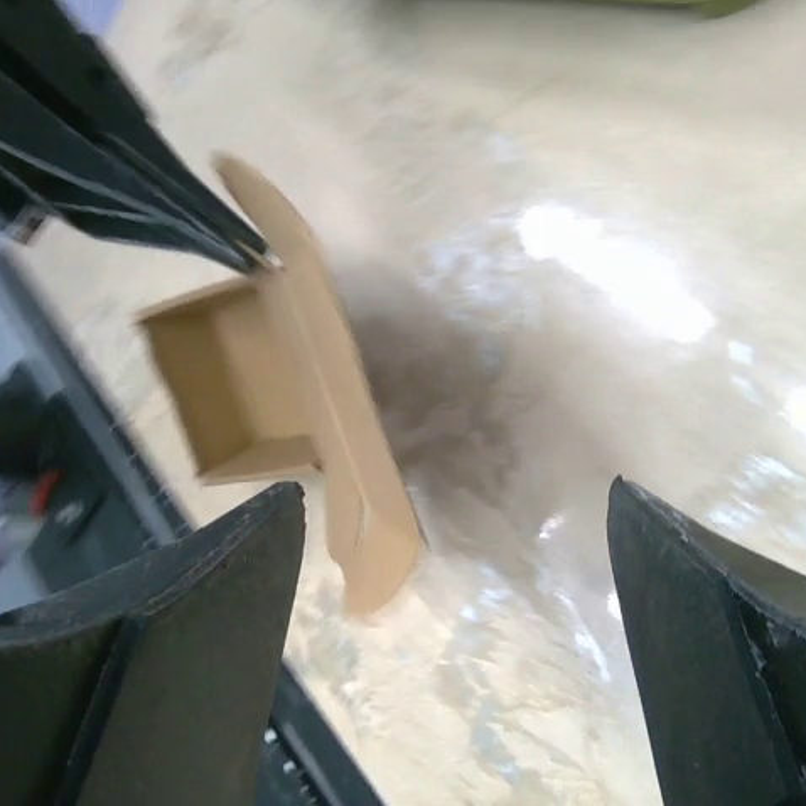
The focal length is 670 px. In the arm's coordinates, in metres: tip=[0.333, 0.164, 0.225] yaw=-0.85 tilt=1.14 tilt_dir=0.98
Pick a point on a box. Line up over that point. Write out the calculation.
Box: pixel (255, 354)
Where the gripper would land: (661, 519)
Gap right in the picture ≈ -0.243 m
Gap up in the picture ≈ 0.108 m
Picture right, in the arm's axes = (cos(yaw), sin(yaw)) = (cos(-0.85), sin(-0.85)) = (0.660, -0.751)
Picture up, in the arm's axes = (-sin(yaw), cos(yaw)) = (0.751, 0.660)
Move = gap right × picture right + gap up × picture up = -0.243 × (0.660, -0.751) + 0.108 × (0.751, 0.660) = (-0.079, 0.254) m
Target = tip + move = (0.333, 0.164) + (-0.079, 0.254) = (0.254, 0.418) m
Distance to move = √((-0.079)² + 0.254²) = 0.266 m
Lined up already (within 0.02 m)? 0.266 ≥ 0.02, so no
